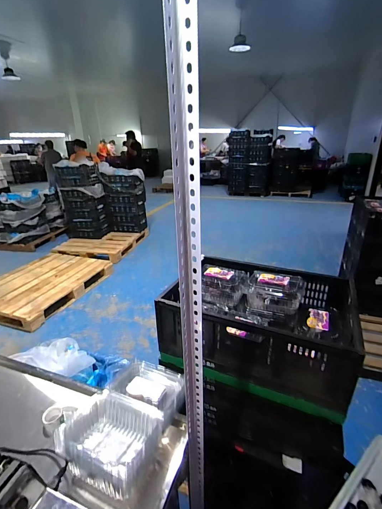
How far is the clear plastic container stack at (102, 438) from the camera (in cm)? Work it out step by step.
Opposite edges: (132, 398), (83, 481)
Physical size: about 23.8 cm
Size in the image = sqrt((132 - 83)^2 + (481 - 398)^2) = 96 px
Focal length: about 270 px
Depth = focal length * physical size / size in the image = 270 * 23.8 / 96 = 66.9 cm
